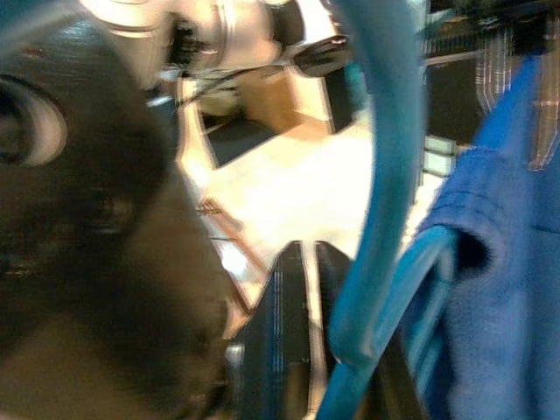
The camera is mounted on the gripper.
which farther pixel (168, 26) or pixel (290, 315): pixel (168, 26)
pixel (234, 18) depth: 27.8 cm
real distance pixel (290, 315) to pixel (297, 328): 0.4 cm
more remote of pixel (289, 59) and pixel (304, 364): pixel (289, 59)
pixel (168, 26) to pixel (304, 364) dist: 25.0 cm
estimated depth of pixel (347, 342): 6.1 cm
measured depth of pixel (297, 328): 7.0 cm
